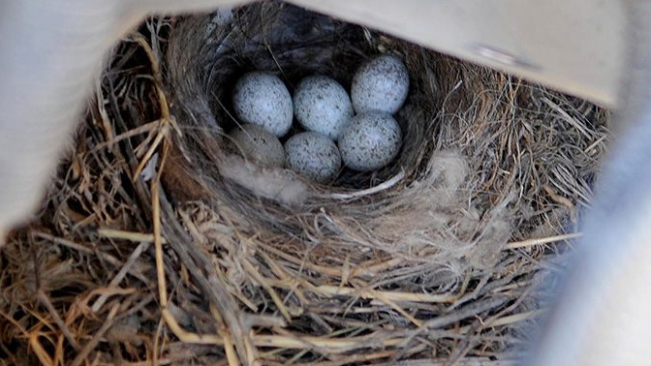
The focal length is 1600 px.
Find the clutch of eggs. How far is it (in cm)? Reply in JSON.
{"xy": [322, 120], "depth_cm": 46.5}
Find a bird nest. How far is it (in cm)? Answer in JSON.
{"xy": [277, 276], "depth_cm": 38.8}
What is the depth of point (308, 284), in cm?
38.9
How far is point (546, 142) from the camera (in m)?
0.428
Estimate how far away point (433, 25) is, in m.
0.296
